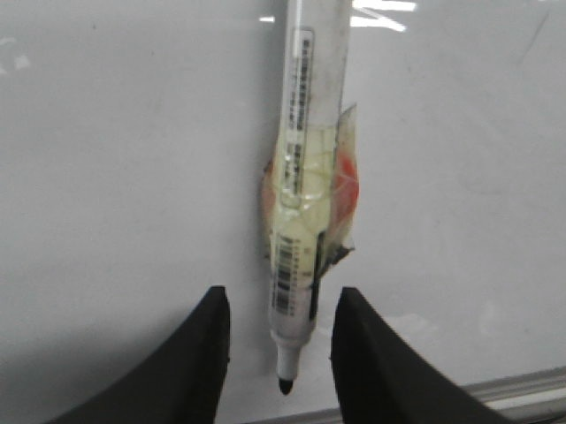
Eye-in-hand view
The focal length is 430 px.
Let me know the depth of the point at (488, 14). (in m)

around 0.129 metres

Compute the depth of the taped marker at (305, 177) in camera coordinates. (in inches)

around 4.5 inches

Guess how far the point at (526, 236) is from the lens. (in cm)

around 15.3 centimetres

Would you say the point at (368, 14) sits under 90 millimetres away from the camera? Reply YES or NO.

NO

